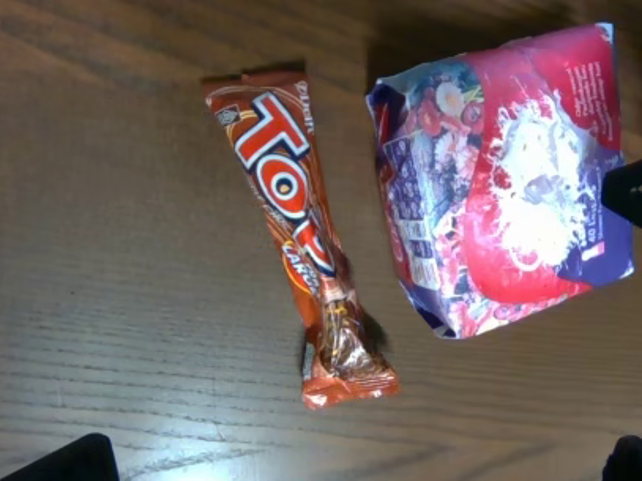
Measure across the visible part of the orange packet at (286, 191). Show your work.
Actual size ≈ 17.0 cm
Opposite edges: (251, 75), (349, 398)
Size in the image = √((349 − 251)² + (398 − 75)²) = 338 px
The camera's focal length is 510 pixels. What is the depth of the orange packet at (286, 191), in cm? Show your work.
Distance from the camera = focal length × actual size / size in the image = 510 × 17.0 / 338 = 25.7 cm
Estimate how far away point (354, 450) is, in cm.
30.5
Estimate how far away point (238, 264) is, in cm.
26.7
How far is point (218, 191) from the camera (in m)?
0.257
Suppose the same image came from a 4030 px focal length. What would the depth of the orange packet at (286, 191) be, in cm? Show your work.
Distance from the camera = focal length × actual size / size in the image = 4030 × 17.0 / 338 = 202.7 cm
